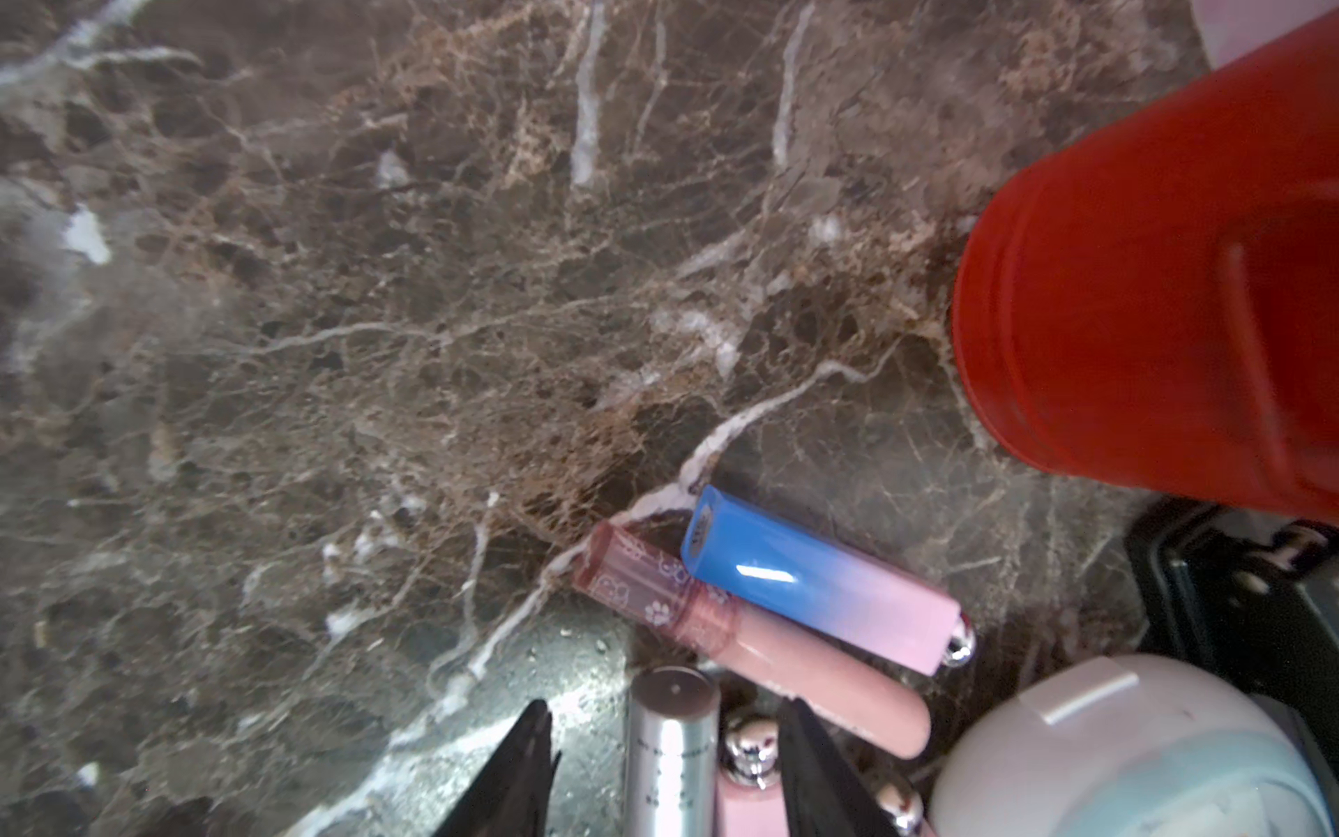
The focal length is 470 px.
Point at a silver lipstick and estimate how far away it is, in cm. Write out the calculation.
Location: (670, 724)
Endpoints: (627, 750), (716, 754)
Apparent span = √((716 - 627)² + (754 - 750)²) = 89 px
Physical span ≈ 2.2 cm
Depth = focal length · physical span / apparent span = 470 · 2.2 / 89 = 11.6 cm
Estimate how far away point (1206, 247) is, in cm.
7.9
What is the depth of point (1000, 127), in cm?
13.6
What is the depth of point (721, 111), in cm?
12.5
